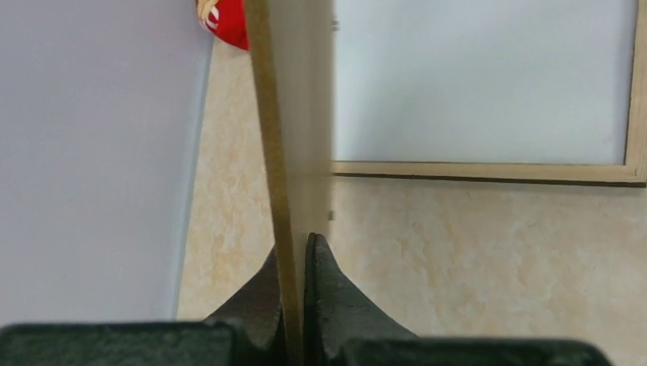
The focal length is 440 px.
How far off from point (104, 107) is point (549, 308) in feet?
2.122

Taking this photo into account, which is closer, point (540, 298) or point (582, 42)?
point (540, 298)

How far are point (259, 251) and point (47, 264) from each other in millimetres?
292

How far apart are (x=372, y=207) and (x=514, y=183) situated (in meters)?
0.163

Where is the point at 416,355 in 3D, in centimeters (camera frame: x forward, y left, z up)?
(3.2, -0.7, -1.3)

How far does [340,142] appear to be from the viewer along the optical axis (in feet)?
1.944

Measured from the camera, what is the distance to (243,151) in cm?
70.3

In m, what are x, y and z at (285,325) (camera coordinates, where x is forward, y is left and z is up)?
(0.076, 0.007, -0.025)

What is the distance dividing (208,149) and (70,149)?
0.712 ft

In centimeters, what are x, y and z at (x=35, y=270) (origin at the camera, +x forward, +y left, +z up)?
(56.9, 38.9, -11.9)

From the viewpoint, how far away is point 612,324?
14.95 inches

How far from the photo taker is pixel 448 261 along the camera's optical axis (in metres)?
0.473

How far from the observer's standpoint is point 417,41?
0.560m

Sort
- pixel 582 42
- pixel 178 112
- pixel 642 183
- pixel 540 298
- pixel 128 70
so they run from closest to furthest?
pixel 642 183, pixel 540 298, pixel 582 42, pixel 128 70, pixel 178 112

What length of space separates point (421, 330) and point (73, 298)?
481 mm

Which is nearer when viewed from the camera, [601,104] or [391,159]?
[601,104]

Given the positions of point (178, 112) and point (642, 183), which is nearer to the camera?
point (642, 183)

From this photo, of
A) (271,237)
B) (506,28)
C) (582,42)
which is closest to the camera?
(582,42)

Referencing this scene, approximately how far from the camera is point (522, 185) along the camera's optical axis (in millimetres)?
448

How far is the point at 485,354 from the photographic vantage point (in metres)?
0.033

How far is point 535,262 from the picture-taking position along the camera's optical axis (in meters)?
0.425

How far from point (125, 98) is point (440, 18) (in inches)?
19.29

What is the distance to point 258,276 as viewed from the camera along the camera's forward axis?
0.104 meters
